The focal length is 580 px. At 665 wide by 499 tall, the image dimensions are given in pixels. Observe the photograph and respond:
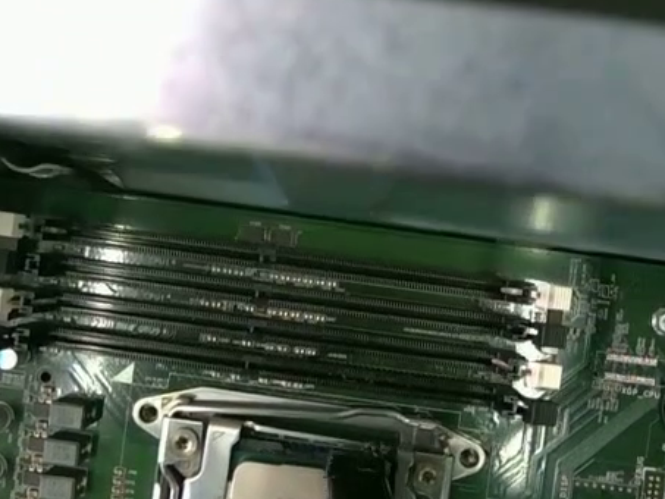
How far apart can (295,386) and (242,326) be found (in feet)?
0.08

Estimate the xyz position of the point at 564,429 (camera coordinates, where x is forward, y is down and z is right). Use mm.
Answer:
(171, 53, 68)

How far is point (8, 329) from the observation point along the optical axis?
0.16m

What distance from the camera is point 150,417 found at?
17.1 cm

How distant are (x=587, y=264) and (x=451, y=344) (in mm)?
47

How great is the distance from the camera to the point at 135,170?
16.0 centimetres

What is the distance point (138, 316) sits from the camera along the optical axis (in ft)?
0.56

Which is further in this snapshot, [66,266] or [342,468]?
[66,266]

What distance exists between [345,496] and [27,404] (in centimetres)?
10.3

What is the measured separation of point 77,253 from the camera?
16.9 centimetres

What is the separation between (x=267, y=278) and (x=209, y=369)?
3.2cm

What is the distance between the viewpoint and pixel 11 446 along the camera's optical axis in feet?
0.56

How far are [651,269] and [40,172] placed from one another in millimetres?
175

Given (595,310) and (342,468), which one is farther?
(595,310)

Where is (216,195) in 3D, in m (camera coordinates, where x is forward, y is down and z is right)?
(0.168, -0.016, -0.034)

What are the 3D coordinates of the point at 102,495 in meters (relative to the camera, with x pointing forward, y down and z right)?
(0.169, 0.073, -0.068)

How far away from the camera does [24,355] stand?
0.17 m

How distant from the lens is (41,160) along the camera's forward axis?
0.477 ft

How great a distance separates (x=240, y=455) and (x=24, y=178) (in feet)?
0.34

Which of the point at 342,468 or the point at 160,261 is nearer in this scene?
the point at 342,468

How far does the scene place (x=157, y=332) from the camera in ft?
0.56
